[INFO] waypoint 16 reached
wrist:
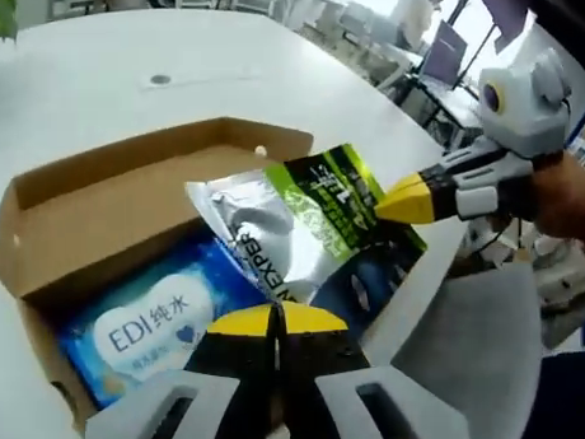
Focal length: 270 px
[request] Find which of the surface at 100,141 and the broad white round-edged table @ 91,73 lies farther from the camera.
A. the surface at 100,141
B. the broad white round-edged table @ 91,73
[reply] B. the broad white round-edged table @ 91,73
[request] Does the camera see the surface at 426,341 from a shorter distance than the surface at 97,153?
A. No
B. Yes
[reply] A. No
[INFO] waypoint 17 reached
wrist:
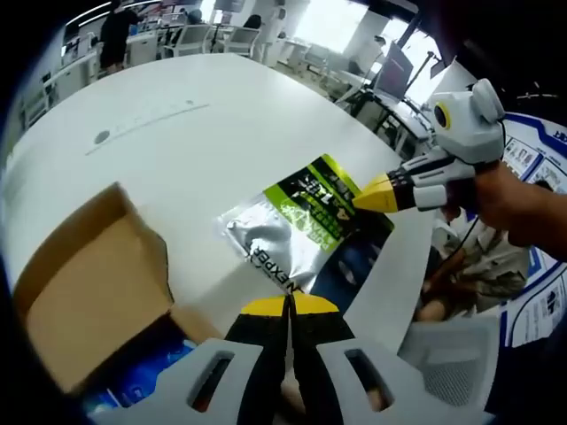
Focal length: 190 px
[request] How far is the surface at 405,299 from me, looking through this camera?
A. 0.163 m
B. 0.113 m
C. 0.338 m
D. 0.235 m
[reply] D. 0.235 m
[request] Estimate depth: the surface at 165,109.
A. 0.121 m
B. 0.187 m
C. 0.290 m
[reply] C. 0.290 m
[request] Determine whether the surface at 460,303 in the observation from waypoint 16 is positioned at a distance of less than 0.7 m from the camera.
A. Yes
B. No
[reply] A. Yes
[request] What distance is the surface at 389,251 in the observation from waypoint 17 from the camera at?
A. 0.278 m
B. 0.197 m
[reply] A. 0.278 m
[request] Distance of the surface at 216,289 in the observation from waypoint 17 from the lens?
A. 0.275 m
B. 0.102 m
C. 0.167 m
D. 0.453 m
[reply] C. 0.167 m
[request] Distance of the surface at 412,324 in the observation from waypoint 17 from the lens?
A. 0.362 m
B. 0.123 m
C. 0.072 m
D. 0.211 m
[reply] D. 0.211 m
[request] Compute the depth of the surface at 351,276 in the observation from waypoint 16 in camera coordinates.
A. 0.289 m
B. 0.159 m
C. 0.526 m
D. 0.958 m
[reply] B. 0.159 m
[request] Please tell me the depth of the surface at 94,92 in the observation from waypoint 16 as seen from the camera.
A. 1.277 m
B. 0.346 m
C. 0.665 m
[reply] B. 0.346 m
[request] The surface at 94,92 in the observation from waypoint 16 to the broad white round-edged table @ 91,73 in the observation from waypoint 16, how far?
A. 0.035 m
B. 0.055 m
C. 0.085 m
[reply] C. 0.085 m
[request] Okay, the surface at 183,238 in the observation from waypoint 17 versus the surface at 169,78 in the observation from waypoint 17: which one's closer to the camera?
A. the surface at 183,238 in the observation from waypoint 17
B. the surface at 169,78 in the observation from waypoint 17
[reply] A. the surface at 183,238 in the observation from waypoint 17
